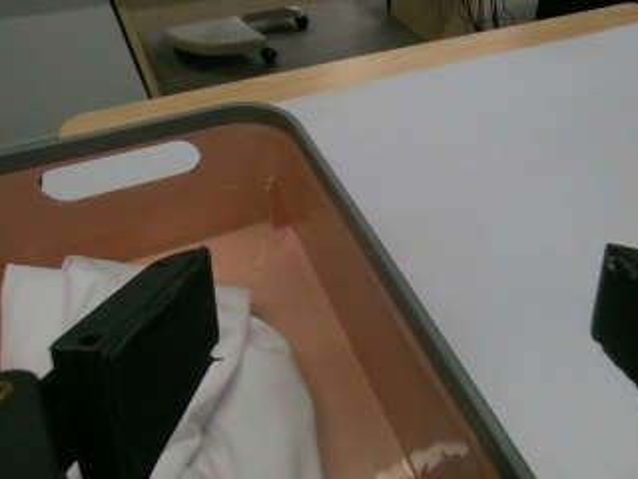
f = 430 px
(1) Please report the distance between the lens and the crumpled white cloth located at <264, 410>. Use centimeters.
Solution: 18.9 centimeters
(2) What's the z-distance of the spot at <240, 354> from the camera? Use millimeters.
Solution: 202 millimeters
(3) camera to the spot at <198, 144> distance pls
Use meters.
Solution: 0.260 meters
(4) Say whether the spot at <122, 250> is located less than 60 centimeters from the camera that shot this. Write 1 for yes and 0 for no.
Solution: 1
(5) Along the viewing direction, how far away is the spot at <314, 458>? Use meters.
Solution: 0.182 meters
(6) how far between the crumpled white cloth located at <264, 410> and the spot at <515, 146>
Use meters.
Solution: 0.299 meters
